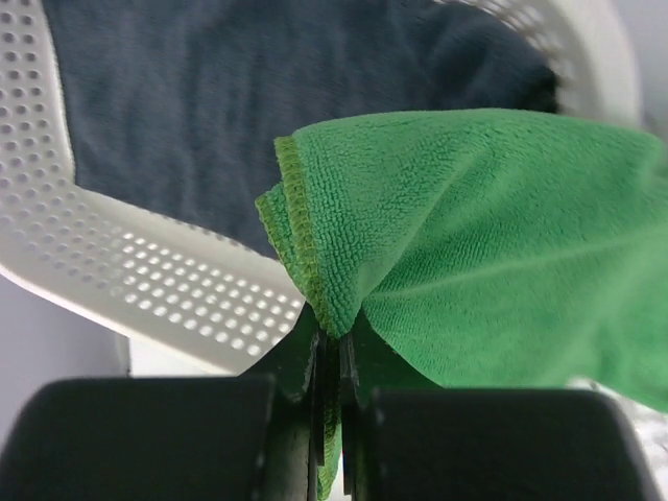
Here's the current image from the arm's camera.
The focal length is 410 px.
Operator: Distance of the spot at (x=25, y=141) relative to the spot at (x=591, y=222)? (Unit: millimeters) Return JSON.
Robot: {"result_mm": 342}
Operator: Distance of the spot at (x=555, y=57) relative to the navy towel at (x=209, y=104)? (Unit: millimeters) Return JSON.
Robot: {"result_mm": 190}
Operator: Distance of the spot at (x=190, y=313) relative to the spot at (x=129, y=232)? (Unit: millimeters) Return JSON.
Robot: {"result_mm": 94}
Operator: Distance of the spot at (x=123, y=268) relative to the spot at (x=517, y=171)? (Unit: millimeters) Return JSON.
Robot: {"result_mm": 270}
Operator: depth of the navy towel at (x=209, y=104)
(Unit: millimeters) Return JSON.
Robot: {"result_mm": 249}
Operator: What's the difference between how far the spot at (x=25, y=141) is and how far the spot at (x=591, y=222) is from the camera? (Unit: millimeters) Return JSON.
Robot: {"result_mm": 142}
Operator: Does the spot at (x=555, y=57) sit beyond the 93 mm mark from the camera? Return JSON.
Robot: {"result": true}
